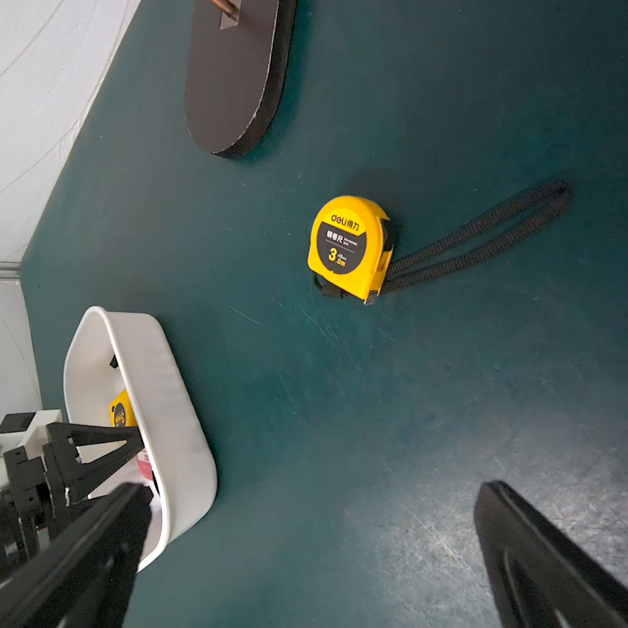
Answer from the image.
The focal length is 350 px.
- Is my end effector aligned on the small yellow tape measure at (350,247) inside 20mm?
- no
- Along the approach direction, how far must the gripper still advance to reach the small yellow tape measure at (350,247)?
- 158mm
